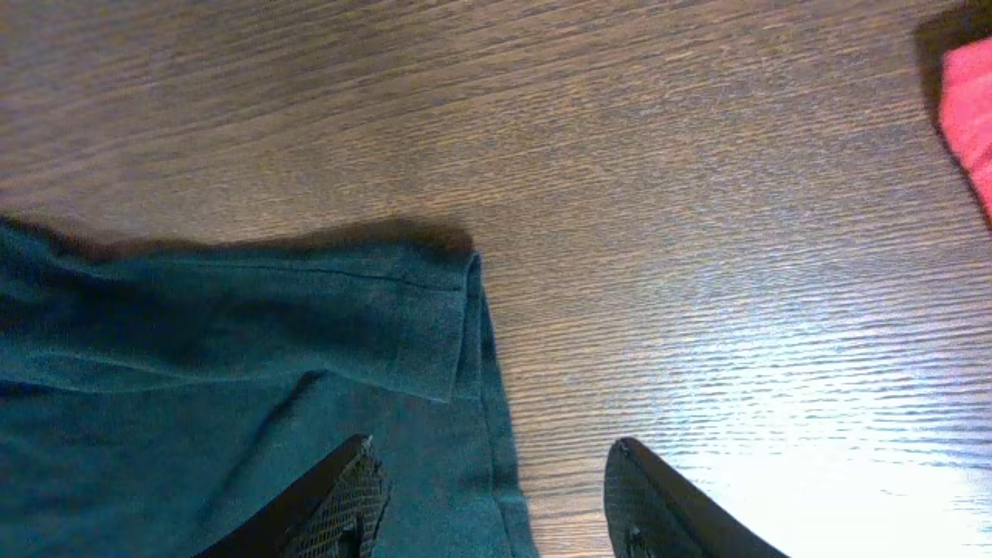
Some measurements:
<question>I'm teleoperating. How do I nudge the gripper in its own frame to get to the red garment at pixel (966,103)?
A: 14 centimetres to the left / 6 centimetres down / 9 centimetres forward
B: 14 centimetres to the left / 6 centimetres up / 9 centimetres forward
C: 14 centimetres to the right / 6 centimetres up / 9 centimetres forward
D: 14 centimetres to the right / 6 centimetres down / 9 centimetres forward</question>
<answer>C: 14 centimetres to the right / 6 centimetres up / 9 centimetres forward</answer>
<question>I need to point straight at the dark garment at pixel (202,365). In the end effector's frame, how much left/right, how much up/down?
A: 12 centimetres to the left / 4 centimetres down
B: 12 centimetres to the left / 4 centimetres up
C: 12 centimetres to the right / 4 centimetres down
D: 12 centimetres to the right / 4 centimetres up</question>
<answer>A: 12 centimetres to the left / 4 centimetres down</answer>
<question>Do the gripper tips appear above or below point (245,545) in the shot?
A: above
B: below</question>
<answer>A: above</answer>
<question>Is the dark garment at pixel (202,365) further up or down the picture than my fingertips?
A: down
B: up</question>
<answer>B: up</answer>
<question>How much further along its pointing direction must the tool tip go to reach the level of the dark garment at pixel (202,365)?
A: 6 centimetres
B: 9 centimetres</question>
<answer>B: 9 centimetres</answer>
